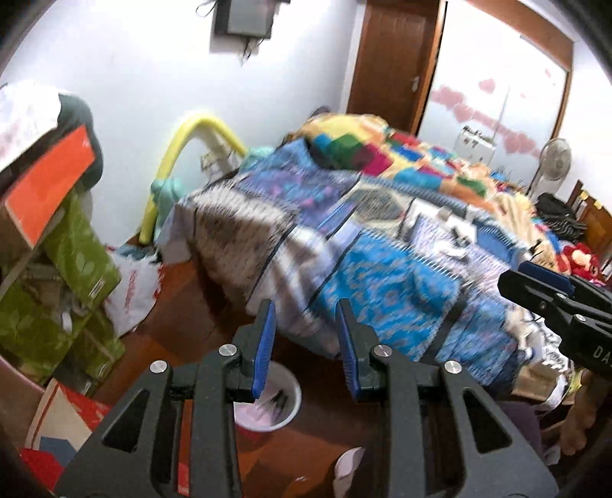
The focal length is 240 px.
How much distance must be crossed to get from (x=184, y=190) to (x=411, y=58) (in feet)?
9.033

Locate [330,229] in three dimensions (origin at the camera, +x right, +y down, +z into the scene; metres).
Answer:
(0.048, -0.035, 0.476)

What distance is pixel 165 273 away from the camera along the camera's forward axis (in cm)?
86.1

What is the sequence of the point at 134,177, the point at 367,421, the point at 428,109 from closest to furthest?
the point at 367,421, the point at 134,177, the point at 428,109

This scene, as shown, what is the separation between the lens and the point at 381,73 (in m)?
2.125

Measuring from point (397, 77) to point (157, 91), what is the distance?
2.566 metres

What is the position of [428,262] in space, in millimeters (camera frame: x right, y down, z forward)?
(255, 32, 441)

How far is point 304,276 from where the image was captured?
41.7 cm

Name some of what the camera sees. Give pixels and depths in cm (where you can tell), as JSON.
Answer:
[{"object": "bed", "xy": [455, 230], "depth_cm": 54.1}, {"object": "white plastic bag", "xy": [134, 291], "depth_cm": 64.3}, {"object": "orange box", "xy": [50, 192]}, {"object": "small round bin", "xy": [268, 408], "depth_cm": 54.7}, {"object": "door", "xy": [394, 58], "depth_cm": 192.5}]

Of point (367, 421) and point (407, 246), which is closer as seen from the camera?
point (407, 246)

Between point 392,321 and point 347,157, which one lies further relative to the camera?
point 347,157

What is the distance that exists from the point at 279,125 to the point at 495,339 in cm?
183.9

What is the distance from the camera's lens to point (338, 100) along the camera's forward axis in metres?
2.491

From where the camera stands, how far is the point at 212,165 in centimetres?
120.4

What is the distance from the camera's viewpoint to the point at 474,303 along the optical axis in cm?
37.1

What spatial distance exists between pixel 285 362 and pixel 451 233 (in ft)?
2.040

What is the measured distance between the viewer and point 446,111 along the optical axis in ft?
5.372

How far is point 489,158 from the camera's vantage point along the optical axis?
1.401m
